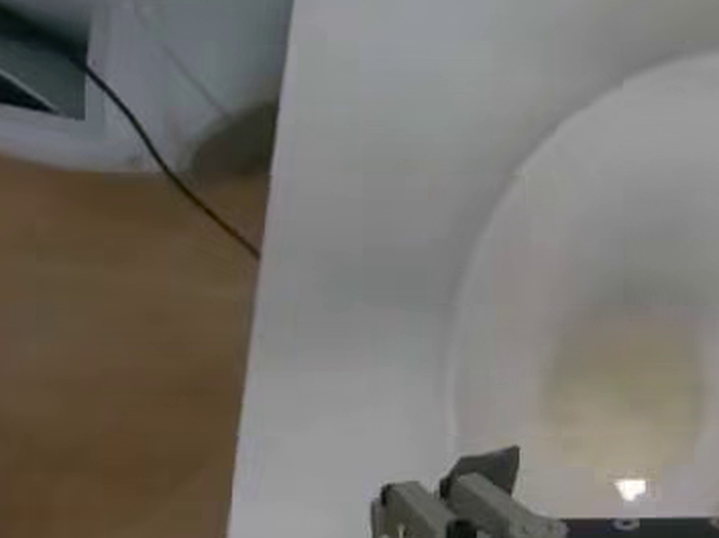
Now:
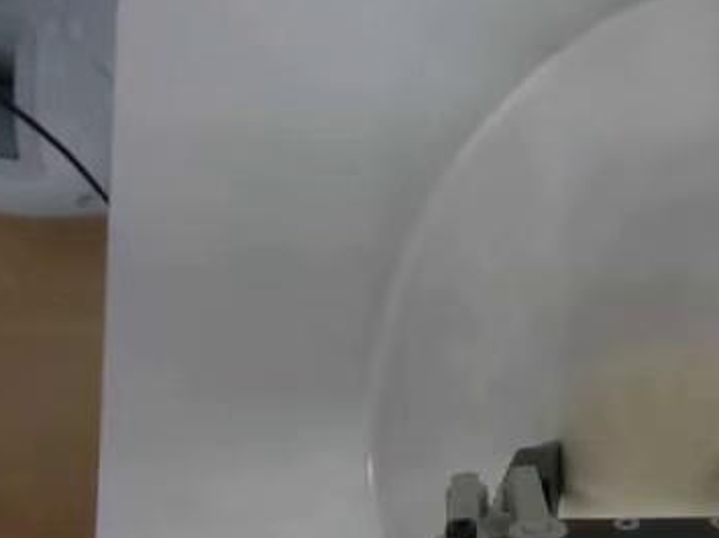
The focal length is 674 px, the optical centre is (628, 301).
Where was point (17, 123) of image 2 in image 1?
[88, 87]
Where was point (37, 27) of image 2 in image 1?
[111, 2]
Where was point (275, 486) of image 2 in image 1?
[370, 393]
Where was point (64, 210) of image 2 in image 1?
[117, 168]
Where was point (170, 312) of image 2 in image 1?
[304, 261]
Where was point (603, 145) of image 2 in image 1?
[626, 165]
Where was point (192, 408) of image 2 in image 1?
[315, 332]
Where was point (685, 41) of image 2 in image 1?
[690, 95]
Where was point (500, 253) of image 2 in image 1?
[546, 237]
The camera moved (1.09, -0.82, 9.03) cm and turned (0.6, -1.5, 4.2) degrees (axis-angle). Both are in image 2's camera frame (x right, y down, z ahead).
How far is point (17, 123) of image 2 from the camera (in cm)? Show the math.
In image 1: (88, 87)
Lens distortion: too large to triangulate
Depth: about 64.5 cm
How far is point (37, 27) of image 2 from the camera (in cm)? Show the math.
In image 1: (111, 2)
Lens distortion: too large to triangulate
Depth: about 63.7 cm
